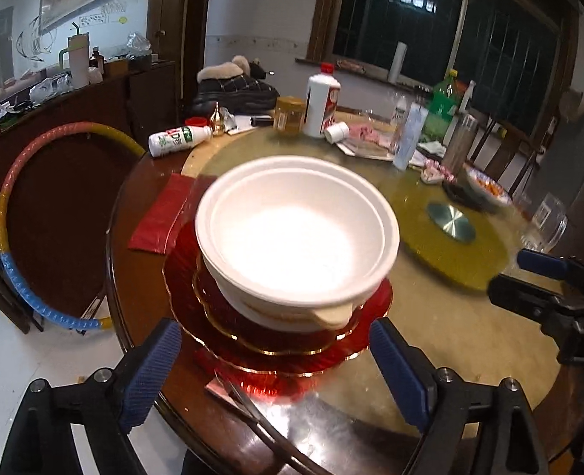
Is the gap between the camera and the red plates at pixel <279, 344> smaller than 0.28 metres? yep
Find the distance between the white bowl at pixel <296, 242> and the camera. 0.221 metres
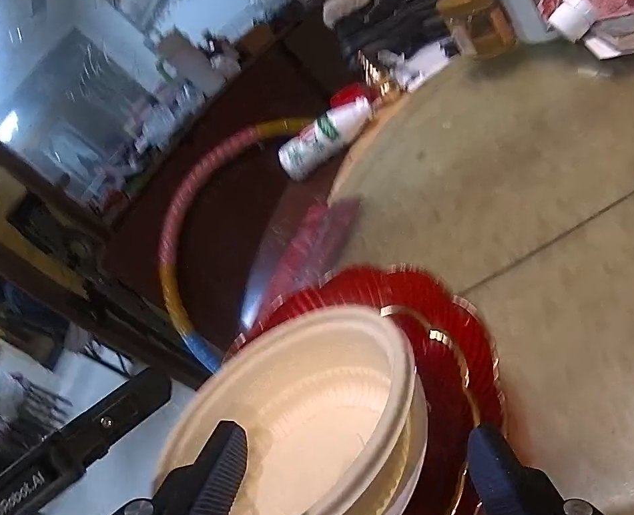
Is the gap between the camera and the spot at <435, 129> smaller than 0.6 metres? yep
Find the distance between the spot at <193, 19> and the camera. 1.206 metres
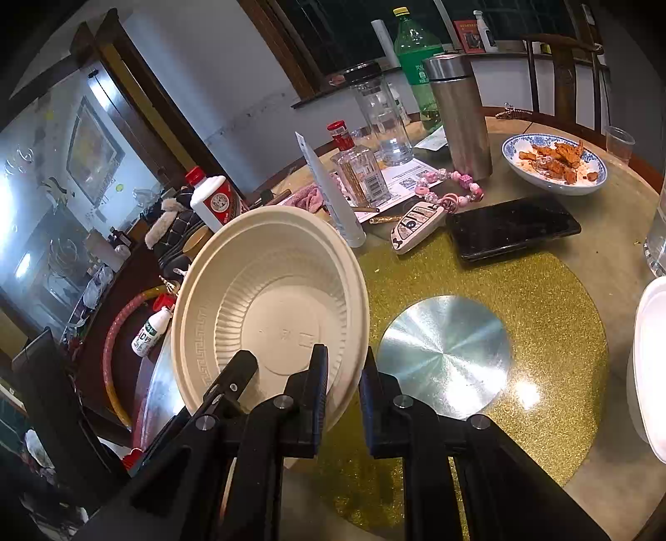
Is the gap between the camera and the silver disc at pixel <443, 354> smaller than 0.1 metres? nope
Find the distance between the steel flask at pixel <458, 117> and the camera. 0.261 metres
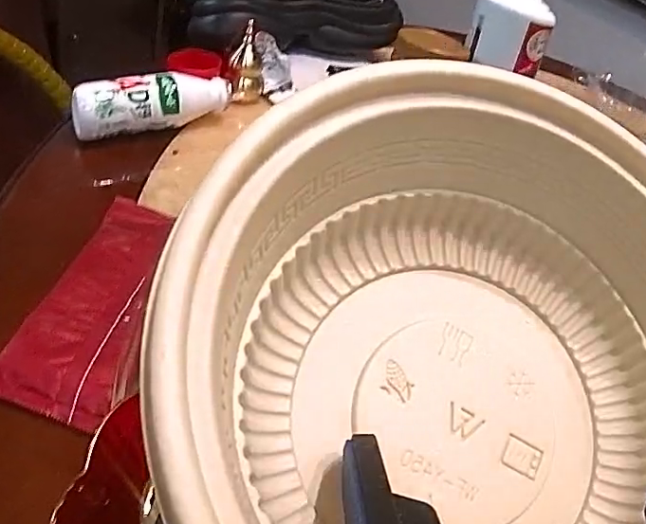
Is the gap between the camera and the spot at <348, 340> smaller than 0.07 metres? nope
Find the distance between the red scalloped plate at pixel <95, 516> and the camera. 0.172 metres
